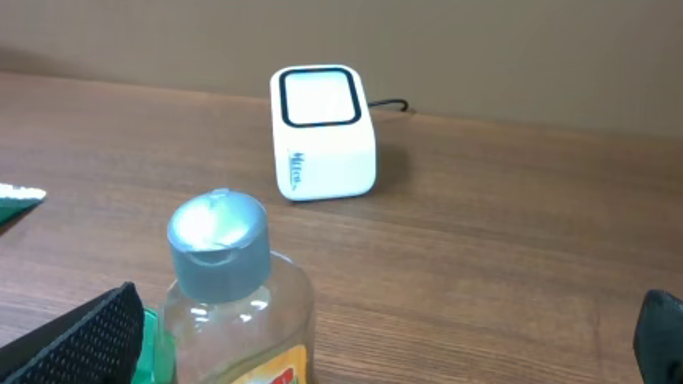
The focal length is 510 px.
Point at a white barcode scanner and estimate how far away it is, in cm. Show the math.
Location: (322, 127)
Endpoints: (273, 135), (372, 128)
Size in pixels = √((372 - 273)² + (135 - 128)²) = 99 px
Real size ≈ 9.0 cm
Distance from the camera = focal length × real size / size in pixels = 510 × 9.0 / 99 = 46.4 cm
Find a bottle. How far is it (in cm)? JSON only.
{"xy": [238, 308], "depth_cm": 16.8}
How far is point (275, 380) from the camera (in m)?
0.18
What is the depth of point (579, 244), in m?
0.42
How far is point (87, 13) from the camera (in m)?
0.69
